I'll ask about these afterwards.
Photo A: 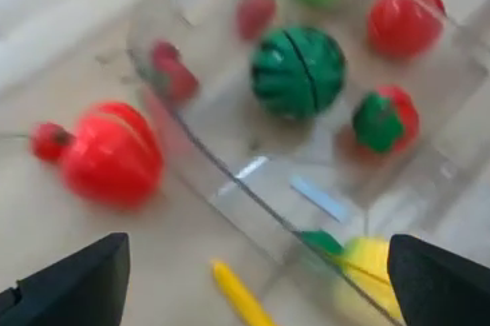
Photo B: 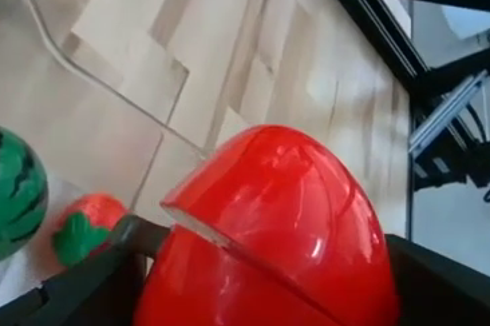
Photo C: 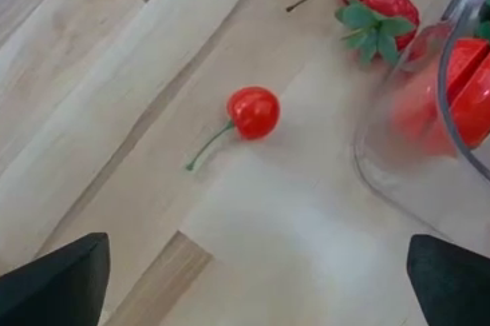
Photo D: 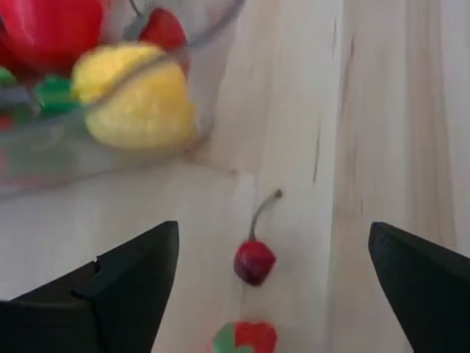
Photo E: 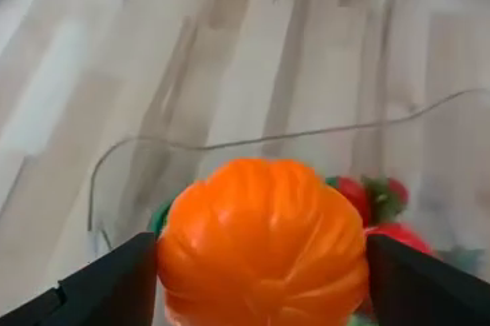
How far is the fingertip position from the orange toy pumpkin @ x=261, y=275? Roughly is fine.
0.01 metres

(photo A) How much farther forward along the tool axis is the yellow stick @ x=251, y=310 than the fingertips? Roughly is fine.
0.12 metres

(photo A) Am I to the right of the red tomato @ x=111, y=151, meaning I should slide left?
Yes

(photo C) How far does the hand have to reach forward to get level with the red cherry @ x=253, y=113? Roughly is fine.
0.11 metres

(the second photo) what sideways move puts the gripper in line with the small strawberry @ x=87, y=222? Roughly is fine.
Left 0.07 metres

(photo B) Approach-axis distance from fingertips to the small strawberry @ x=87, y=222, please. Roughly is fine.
0.09 metres

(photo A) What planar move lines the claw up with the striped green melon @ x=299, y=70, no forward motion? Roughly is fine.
Right 0.04 metres, up 0.03 metres

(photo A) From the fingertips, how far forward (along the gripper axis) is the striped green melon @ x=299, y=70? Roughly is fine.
0.18 metres

